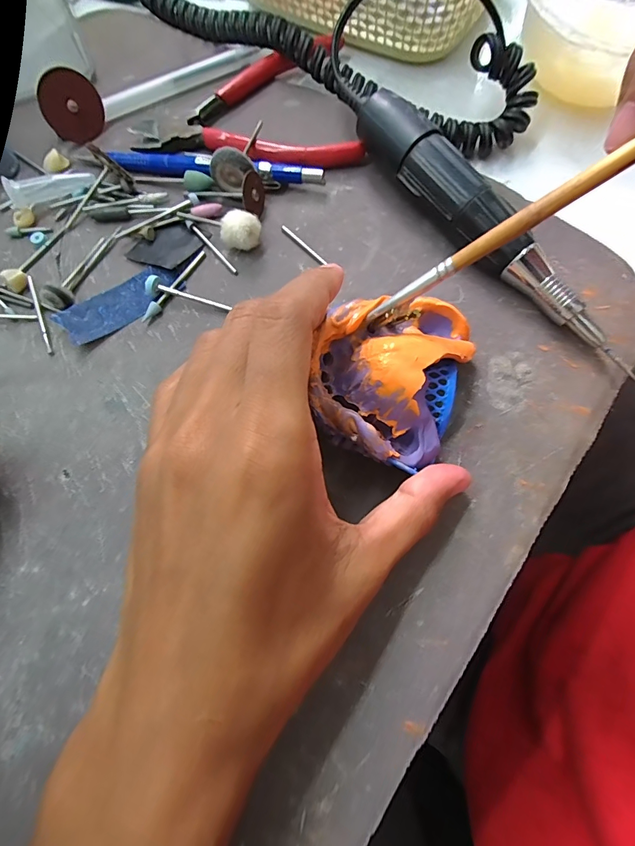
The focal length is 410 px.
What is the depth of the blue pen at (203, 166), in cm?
21.4
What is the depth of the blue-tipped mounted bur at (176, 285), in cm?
19.8
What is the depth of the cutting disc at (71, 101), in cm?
21.9
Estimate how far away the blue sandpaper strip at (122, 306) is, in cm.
19.6
